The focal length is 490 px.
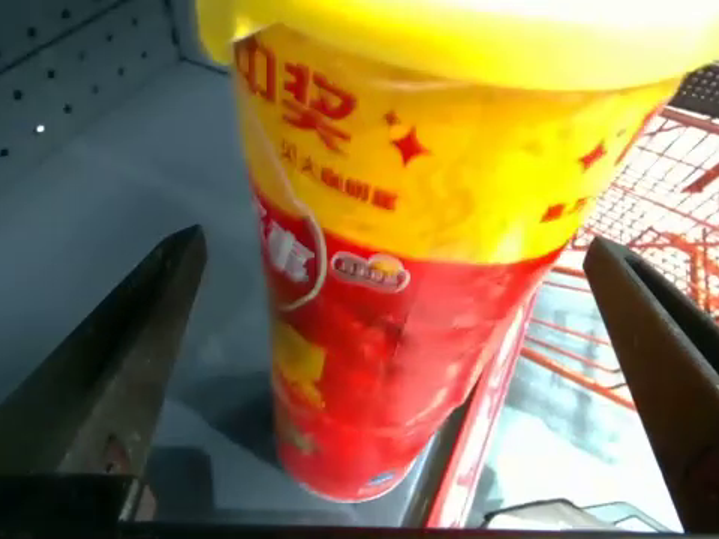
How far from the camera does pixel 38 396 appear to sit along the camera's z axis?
0.07 metres

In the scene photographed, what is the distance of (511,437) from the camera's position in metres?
1.13

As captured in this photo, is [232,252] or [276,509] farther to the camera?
[232,252]

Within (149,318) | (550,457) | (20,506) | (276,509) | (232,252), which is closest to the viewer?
(20,506)

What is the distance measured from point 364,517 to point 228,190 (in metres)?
0.20

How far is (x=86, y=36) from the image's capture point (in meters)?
0.30

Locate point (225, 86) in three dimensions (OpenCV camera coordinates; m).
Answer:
(-0.100, -0.137, 0.366)

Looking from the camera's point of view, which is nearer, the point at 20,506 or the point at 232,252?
the point at 20,506

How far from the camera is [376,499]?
0.21 metres

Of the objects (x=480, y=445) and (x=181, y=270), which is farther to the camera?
(x=480, y=445)

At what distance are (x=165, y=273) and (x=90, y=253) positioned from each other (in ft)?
0.65

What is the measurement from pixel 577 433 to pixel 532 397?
127 mm

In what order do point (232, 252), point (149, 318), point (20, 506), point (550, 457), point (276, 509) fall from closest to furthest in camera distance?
point (20, 506) → point (149, 318) → point (276, 509) → point (232, 252) → point (550, 457)

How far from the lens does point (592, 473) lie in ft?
3.60

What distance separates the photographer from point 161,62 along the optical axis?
0.36 meters

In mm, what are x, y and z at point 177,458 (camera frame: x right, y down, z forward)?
(-79, 82, 210)

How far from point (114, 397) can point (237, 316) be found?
176mm

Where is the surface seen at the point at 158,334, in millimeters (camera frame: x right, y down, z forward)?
(-39, 13, 95)

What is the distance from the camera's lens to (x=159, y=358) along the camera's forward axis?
0.10 metres

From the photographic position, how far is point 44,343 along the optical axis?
0.767 feet

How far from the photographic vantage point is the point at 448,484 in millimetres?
220

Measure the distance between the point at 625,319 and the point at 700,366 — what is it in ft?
0.08
